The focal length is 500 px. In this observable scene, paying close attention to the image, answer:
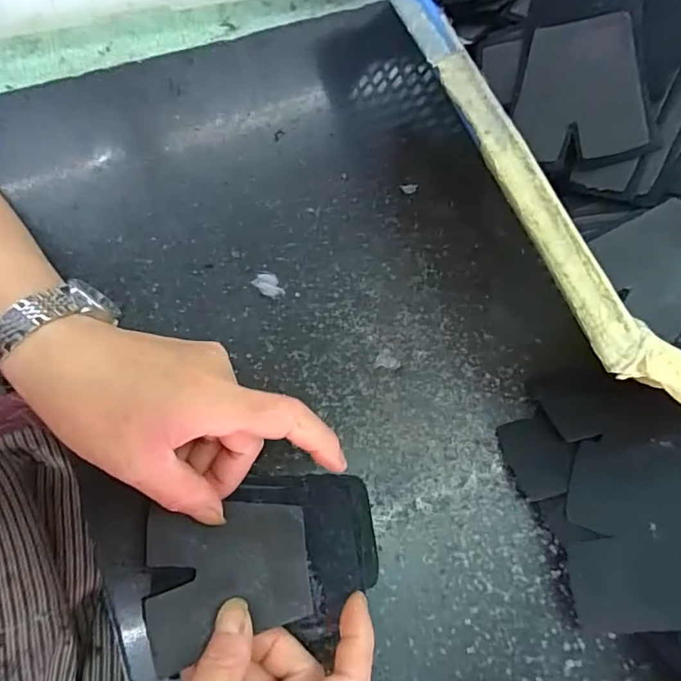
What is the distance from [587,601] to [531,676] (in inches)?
1.87

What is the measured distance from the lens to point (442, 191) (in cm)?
33.1

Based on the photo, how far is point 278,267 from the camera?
307mm

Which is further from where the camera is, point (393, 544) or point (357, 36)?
point (357, 36)

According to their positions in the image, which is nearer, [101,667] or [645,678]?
[645,678]

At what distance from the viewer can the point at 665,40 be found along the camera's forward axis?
11.36 inches

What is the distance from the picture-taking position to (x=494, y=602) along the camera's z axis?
0.853 ft

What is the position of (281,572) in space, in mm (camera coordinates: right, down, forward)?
(-28, 111, 236)

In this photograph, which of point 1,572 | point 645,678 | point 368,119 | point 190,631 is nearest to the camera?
point 190,631

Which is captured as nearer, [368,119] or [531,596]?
[531,596]

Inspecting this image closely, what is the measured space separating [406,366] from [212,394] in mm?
128

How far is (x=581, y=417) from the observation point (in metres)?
0.273

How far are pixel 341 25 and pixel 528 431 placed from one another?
1.031 feet

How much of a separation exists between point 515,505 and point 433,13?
270 mm

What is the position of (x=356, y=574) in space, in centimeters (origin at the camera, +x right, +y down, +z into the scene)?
(0.8, 11.6, 24.5)

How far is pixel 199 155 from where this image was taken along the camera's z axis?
0.331 metres

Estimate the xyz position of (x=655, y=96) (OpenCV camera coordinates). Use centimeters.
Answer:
(18.6, -14.4, 29.7)

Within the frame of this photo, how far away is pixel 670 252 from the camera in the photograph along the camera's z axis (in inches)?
11.31

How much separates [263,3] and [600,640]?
49.5 centimetres

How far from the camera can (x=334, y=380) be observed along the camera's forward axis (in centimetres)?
28.9

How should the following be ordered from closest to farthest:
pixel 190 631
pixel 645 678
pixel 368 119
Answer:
pixel 190 631
pixel 645 678
pixel 368 119

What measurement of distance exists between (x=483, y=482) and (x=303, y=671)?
132 mm

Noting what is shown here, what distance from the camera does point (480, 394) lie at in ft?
0.959
